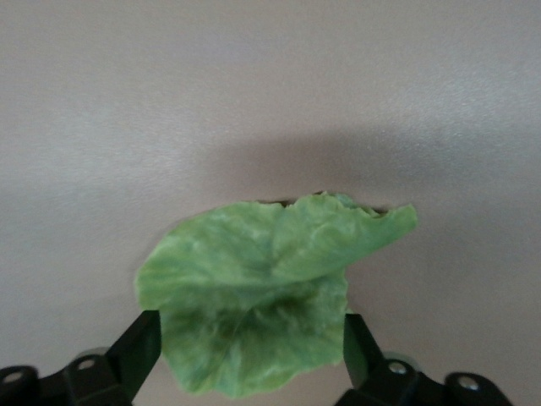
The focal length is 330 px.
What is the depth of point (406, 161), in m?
0.173
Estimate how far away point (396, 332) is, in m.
0.186
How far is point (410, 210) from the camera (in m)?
0.173
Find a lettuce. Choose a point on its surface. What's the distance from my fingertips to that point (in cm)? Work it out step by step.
Where the fingertips would meet: at (252, 330), depth: about 16.4 cm
Lettuce: at (245, 282), depth: about 16.7 cm
Forward = object depth - fingertip depth = 16.7 - 16.4 = 0.3 cm
Right of the fingertips: about -0.4 cm
Down from the fingertips: about -2.3 cm
Total distance = sqrt(forward^2 + right^2 + down^2) = sqrt(0.3^2 + (-0.4)^2 + (-2.3)^2) = 2.4 cm
